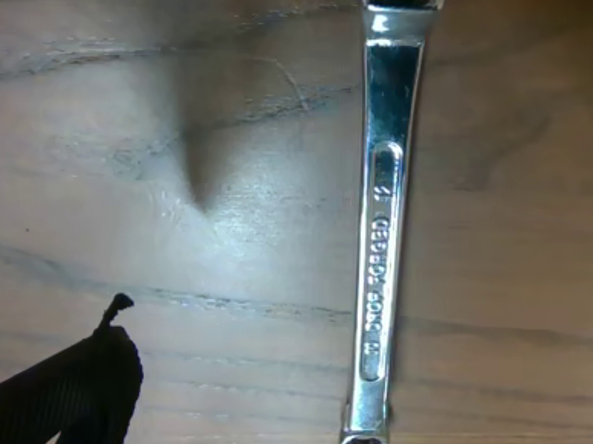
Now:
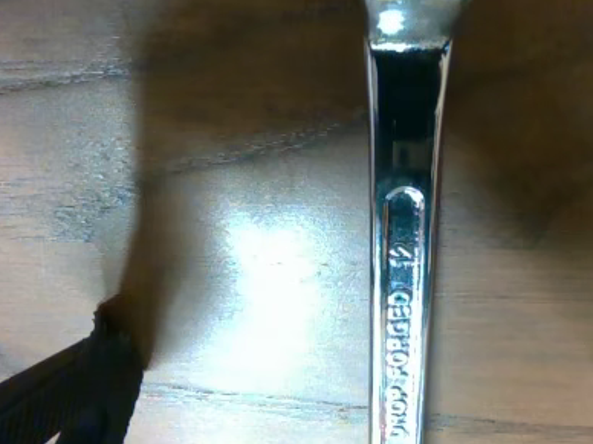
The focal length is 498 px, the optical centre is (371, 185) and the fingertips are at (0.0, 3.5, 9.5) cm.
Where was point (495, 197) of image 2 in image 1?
[454, 150]
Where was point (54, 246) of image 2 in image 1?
[111, 182]
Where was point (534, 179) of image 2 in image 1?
[482, 137]
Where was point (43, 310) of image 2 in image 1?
[99, 234]
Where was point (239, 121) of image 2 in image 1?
[263, 88]
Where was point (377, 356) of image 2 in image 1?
[362, 270]
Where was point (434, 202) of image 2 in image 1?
[408, 153]
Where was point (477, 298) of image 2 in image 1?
[440, 227]
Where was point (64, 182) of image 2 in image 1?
[124, 132]
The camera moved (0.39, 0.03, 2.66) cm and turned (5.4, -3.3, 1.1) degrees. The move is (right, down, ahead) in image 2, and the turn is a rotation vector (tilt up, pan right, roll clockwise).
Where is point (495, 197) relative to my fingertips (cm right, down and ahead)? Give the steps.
Match in image 1: (454, 150)
Lens distortion: small, but the point shifts too little to triangulate reliably
Estimated depth ≈ 8.0 cm
Right of the camera = (x − centre x) × depth / focal length = (495 − 371) × 8.0 / 498 = 2.0 cm
Down from the camera = (y − centre y) × depth / focal length = (197 − 185) × 8.0 / 498 = 0.2 cm
Offset = (right, down, depth) − fingertips = (2.0, 0.2, 8.0) − (0.0, 3.5, 9.5) = (2.0, -3.3, -1.5) cm
Between the fingers? no
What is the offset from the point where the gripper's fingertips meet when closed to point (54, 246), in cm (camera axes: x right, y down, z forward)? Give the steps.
Match in image 1: (111, 182)
Lens distortion: small
With the camera's turn undone = (111, 182) rotated by (-5.4, 3.3, -1.1) degrees = (146, 233)
Parallax in x = 146 − 54 = 92 px
Pixels from centre = 146 − 371 = -225 px
Depth = (focal length × move right − pixels from centre × move ahead) / parallax = (498 × 0.39 − (-225) × 2.66) / 92 = (194.22 − (-598.5)) / 92 = 792.72 / 92 = 8.6 cm
Right of the camera = (x − centre x) × depth / focal length = (54 − 371) × 8.6 / 498 = -5.5 cm
Down from the camera = (y − centre y) × depth / focal length = (246 − 185) × 8.6 / 498 = 1.1 cm
Offset = (right, down, depth) − fingertips = (-5.5, 1.1, 8.6) − (0.0, 3.5, 9.5) = (-5.5, -2.4, -0.9) cm
Between the fingers? no
